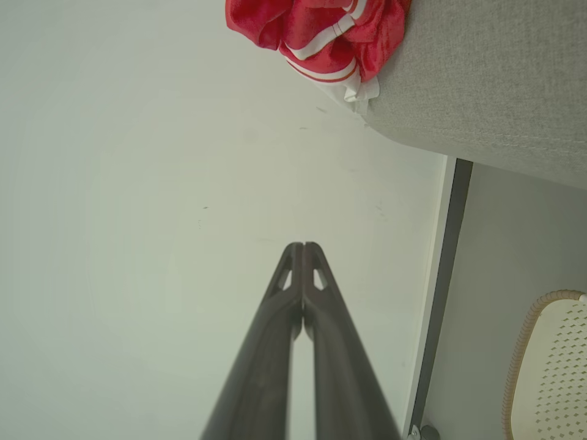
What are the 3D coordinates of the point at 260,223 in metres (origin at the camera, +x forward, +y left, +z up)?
(0.668, 0.074, -0.010)

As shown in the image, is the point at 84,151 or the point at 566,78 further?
the point at 84,151

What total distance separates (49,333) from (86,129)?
51.3 centimetres

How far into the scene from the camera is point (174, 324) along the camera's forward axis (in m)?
0.741

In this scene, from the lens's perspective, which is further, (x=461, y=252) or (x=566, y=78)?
(x=461, y=252)

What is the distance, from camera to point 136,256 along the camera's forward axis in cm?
67.2

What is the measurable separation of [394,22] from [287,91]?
14.86 inches

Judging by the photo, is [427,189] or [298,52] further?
[427,189]

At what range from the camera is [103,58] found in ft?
1.774

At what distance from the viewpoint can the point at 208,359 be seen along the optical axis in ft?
2.581

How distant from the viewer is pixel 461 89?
0.637 ft

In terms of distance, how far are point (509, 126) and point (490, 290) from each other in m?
0.572

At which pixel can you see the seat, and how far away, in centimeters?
[534,91], 14.1 centimeters

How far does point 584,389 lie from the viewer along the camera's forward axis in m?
0.376

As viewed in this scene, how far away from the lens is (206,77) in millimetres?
564

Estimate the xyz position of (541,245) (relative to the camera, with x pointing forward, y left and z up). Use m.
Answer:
(0.481, -0.438, -0.044)

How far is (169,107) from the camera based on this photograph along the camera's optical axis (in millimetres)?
577

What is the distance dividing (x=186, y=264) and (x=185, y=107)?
33.2 centimetres
